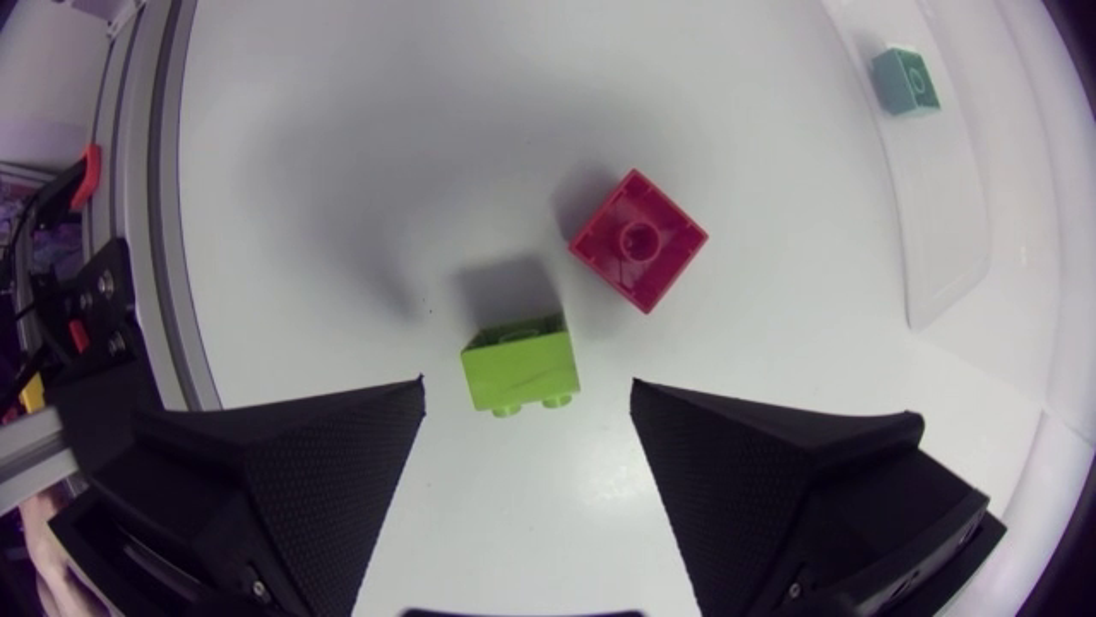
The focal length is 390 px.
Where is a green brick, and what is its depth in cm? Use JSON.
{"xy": [519, 353], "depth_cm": 10.8}
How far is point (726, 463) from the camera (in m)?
0.06
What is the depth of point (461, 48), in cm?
12.8
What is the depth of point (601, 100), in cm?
12.8
